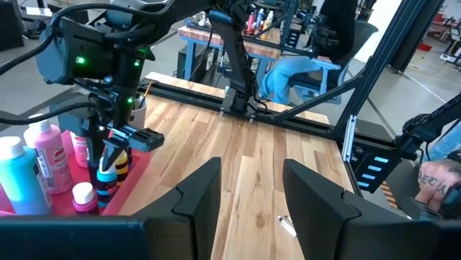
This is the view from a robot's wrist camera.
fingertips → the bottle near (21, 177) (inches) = 16
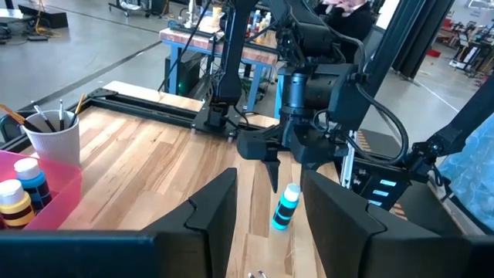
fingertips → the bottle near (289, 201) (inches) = 14
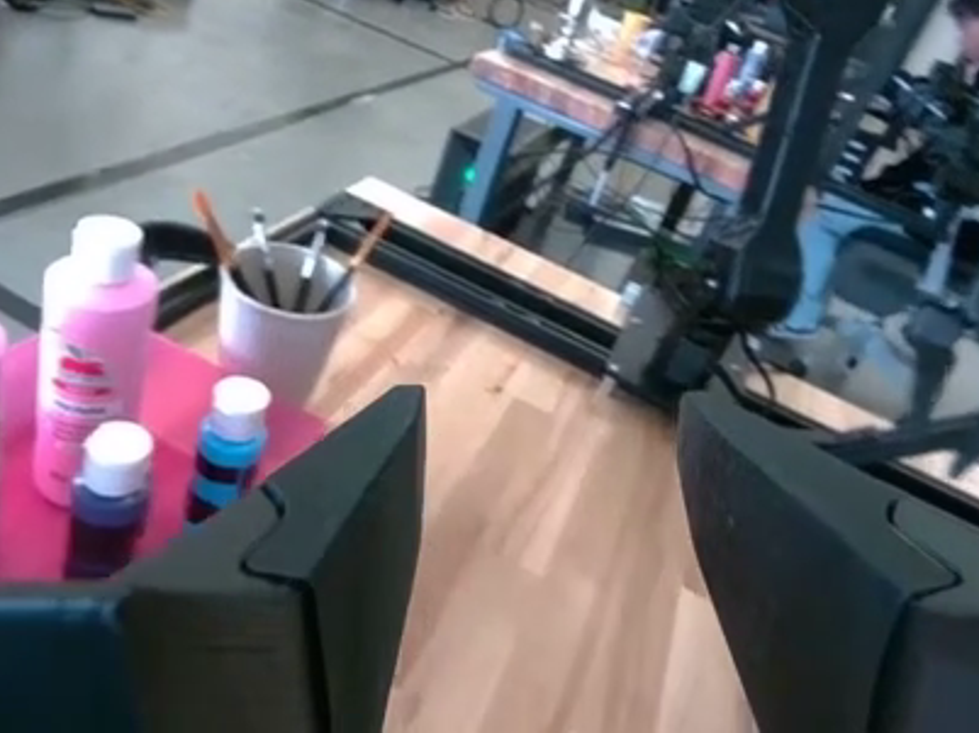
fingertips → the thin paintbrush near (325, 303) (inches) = 16
